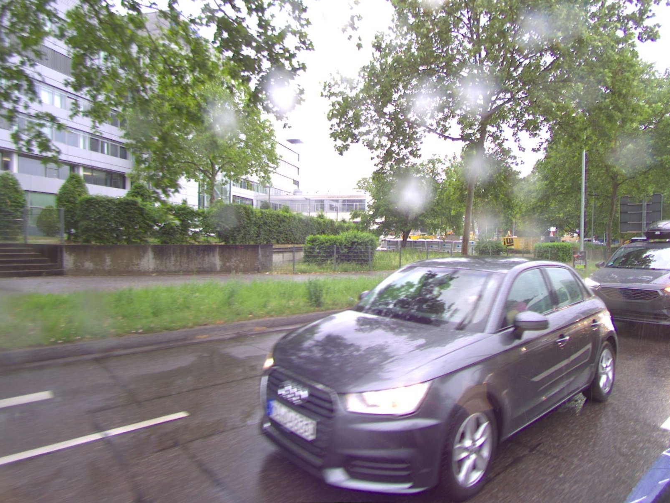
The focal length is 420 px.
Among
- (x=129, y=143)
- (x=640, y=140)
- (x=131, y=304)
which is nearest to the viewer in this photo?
(x=131, y=304)

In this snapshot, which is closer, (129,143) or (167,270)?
(129,143)

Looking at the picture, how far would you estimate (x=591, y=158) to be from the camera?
2503 cm

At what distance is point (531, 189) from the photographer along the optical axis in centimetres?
2975

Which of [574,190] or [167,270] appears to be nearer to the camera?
[167,270]

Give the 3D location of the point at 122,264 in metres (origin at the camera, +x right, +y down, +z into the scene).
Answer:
(-8.22, 0.48, 16.20)

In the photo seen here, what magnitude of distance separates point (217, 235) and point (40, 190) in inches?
1087

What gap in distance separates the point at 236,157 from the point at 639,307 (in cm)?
2578

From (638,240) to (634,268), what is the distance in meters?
1.54

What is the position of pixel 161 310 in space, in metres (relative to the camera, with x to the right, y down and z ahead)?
(-3.37, 1.11, 8.18)

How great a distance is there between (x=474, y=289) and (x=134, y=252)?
15359 mm

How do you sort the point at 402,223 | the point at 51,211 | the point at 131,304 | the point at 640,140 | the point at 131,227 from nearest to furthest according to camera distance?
the point at 131,304
the point at 51,211
the point at 131,227
the point at 640,140
the point at 402,223

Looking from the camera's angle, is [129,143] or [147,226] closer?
[129,143]

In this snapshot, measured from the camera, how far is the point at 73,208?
1602 centimetres

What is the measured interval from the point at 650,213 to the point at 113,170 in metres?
56.3

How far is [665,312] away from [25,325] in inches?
404

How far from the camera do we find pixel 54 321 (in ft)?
22.4

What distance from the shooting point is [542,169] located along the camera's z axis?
1003 inches

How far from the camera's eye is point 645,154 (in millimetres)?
23181

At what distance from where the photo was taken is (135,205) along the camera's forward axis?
16.5 meters

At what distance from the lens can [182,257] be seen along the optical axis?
17.6 m

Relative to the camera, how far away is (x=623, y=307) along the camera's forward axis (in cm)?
706

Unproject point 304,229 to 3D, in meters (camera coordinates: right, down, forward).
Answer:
(-2.10, -1.42, 28.58)
